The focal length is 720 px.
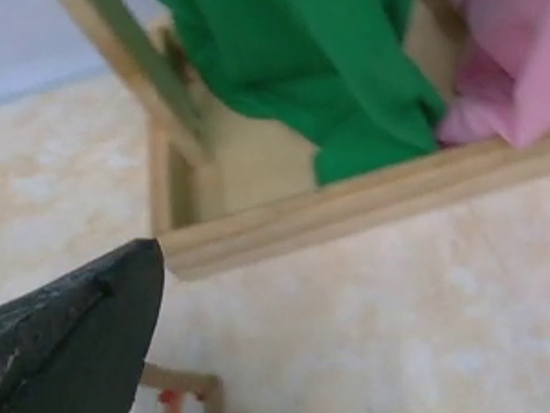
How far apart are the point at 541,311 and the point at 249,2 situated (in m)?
0.286

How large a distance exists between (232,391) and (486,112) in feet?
0.844

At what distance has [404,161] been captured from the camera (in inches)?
19.51

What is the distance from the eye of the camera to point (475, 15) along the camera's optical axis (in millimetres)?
474

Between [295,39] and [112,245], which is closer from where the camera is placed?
[295,39]

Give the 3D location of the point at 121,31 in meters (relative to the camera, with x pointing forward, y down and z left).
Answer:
(0.484, -0.115, 0.099)

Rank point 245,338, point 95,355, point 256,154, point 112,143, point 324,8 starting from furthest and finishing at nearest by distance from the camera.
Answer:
point 112,143, point 256,154, point 245,338, point 324,8, point 95,355

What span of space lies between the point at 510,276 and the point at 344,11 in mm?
230

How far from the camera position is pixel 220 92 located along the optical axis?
0.619m

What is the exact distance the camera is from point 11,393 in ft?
0.325

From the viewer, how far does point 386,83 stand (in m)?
0.413

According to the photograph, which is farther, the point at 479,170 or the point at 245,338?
the point at 245,338

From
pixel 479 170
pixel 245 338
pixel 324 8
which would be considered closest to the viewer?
pixel 324 8

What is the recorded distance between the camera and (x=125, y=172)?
634mm

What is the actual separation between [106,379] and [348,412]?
14.49 inches

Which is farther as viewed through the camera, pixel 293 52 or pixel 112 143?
pixel 112 143

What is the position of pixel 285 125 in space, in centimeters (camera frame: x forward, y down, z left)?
(59.6, -6.8, -1.0)

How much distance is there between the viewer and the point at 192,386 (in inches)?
18.67

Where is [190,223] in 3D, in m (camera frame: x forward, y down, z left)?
(0.558, 0.012, 0.061)

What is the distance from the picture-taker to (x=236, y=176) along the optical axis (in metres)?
0.588

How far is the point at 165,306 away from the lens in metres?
0.557

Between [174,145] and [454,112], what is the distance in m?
0.217

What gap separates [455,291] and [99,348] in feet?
1.291
